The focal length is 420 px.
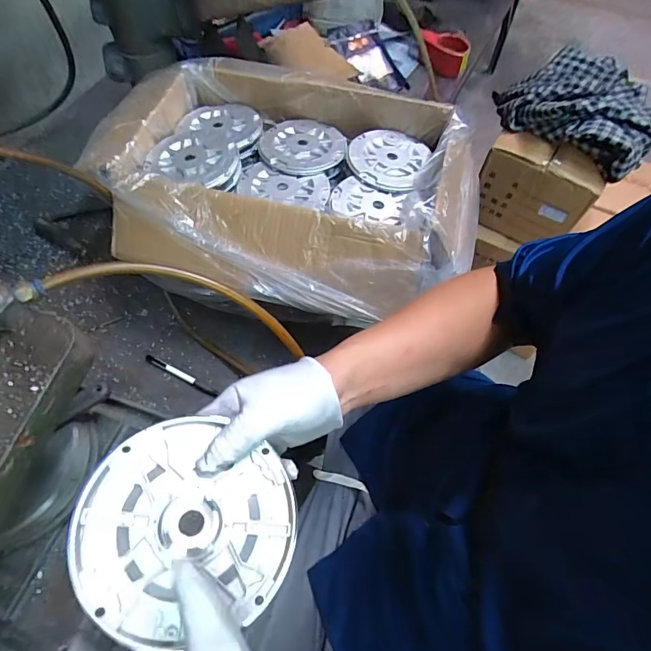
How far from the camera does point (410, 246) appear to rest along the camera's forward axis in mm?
520

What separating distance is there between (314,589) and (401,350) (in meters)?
0.347

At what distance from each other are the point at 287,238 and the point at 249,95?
31.4cm

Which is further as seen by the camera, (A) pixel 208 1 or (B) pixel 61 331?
(A) pixel 208 1

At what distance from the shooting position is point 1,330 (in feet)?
1.166

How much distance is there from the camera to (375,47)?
95.9 cm

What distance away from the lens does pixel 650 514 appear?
0.608 ft

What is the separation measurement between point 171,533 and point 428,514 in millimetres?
207

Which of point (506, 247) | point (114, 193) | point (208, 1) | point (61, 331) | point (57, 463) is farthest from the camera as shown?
point (506, 247)

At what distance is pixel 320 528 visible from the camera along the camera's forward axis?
21.87 inches

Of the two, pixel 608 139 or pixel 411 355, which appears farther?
pixel 608 139

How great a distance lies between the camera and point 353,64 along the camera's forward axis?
3.087ft

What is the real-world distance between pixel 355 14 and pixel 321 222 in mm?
752

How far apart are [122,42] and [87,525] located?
2.769ft

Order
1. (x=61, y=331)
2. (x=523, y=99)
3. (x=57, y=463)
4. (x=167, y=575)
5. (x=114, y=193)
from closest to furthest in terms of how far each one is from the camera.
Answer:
(x=167, y=575) → (x=61, y=331) → (x=57, y=463) → (x=114, y=193) → (x=523, y=99)

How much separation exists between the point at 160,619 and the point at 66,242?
2.345 feet

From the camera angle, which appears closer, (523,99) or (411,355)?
(411,355)

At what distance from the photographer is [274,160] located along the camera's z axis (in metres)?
0.652

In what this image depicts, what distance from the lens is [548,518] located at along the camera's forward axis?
249 mm

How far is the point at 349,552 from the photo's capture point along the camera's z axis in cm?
50.8

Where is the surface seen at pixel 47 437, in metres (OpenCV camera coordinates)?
(-0.323, 0.130, 0.497)

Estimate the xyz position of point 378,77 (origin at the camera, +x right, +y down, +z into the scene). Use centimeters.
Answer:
(11.8, -55.1, 95.3)

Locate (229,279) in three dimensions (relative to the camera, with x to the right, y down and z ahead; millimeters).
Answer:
(-131, -63, 582)
